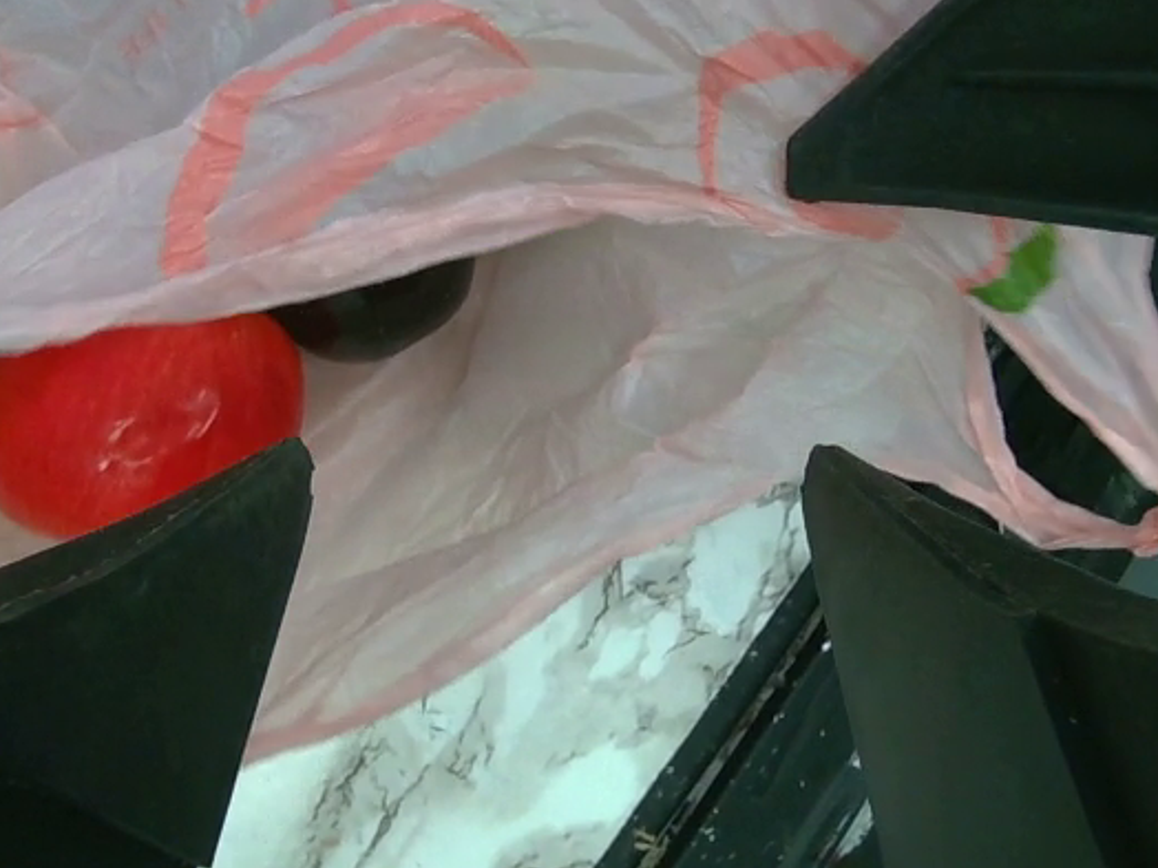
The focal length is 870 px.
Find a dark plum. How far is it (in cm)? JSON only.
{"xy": [376, 312], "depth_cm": 24.6}
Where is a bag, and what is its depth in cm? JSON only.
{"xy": [544, 18], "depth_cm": 15.3}
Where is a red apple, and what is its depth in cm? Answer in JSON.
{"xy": [133, 418], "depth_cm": 21.1}
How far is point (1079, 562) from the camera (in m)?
0.423
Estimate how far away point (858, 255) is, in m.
0.220
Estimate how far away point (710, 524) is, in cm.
34.6
